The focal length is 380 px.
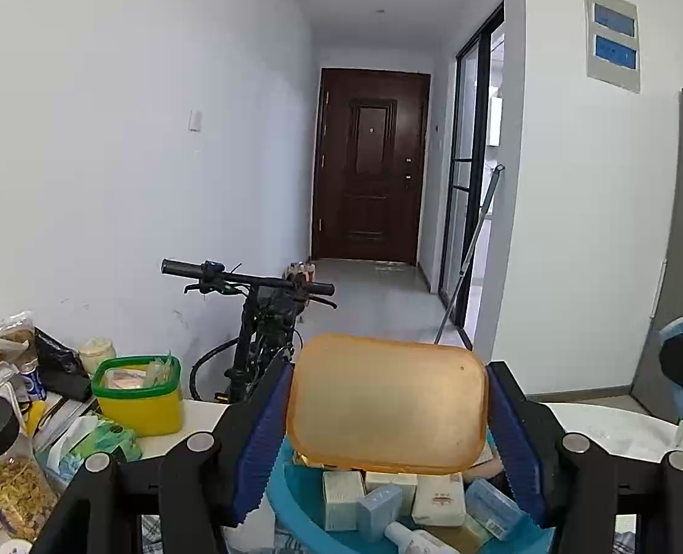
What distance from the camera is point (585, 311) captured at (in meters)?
1.549

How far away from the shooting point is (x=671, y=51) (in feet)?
3.588

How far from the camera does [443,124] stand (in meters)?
3.200

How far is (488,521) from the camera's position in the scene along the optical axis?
0.330m

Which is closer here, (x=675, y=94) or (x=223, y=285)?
(x=223, y=285)

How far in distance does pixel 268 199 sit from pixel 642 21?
242.6 centimetres

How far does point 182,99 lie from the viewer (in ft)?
3.601

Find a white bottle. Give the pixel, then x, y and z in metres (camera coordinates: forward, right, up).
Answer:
[423,546], at (0.287, 0.069, -0.258)

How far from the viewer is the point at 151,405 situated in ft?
1.504

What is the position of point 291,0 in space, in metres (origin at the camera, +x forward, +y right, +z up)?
(2.136, -0.418, 1.935)

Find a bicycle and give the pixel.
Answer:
(259, 322)

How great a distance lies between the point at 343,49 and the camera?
3.628m

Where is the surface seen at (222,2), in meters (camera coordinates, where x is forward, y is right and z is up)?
(1.168, -0.518, 1.083)

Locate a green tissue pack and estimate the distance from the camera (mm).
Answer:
(94, 439), 375 mm

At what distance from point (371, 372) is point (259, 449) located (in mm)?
39

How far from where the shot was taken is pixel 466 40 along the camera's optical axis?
2.338m

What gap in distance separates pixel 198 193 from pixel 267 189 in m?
1.029

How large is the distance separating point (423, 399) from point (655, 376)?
7.059 feet

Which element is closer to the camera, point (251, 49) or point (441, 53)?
point (251, 49)

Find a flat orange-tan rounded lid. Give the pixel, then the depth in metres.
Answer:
(388, 401), 0.101 metres

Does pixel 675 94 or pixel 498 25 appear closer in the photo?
pixel 675 94
